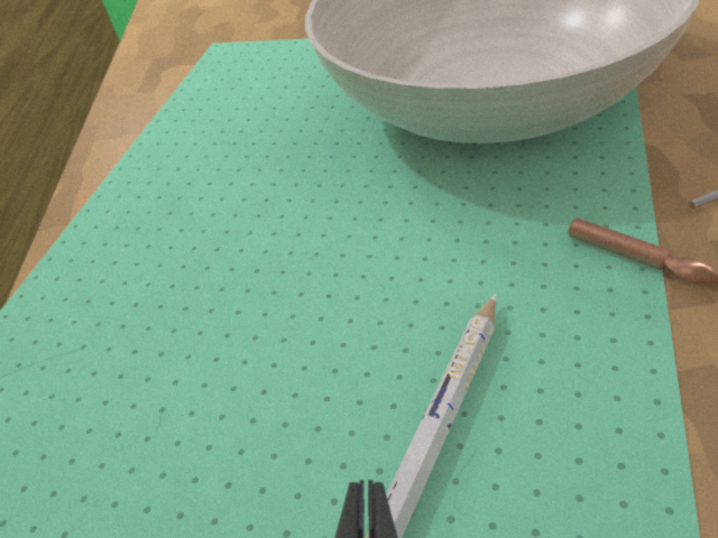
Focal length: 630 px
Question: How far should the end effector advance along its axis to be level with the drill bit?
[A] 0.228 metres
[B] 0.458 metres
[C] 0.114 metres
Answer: C

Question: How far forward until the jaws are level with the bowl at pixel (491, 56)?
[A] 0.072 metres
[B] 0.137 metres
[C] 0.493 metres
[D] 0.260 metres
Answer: D

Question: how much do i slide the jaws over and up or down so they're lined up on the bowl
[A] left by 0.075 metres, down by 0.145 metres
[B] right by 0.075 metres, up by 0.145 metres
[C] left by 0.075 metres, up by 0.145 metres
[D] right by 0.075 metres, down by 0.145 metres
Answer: B

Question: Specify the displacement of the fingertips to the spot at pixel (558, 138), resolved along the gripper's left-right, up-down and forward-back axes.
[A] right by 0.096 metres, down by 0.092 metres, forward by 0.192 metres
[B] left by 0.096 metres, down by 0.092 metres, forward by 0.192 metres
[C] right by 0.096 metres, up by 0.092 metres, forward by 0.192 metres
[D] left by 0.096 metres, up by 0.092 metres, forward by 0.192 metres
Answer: C

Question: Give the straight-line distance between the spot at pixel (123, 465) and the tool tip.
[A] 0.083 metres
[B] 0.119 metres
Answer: B

